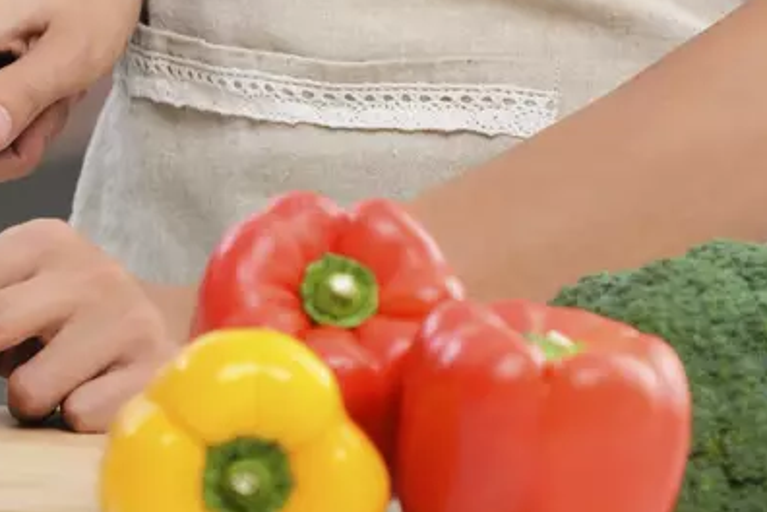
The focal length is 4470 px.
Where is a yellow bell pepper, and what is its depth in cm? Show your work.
Location: (241, 478)
Edges: (105, 458), (388, 497)
Size in pixels = sqrt((388 - 105)^2 + (497 - 458)^2) = 286 px
Actual size ≈ 8.5 cm
Distance from the camera = focal length * actual size / size in pixels = 4470 * 8.5 / 286 = 132.8 cm
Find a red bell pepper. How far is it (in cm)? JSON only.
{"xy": [537, 450], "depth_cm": 132.7}
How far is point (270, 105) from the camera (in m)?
1.74
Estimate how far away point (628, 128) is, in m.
1.53
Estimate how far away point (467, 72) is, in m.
1.72
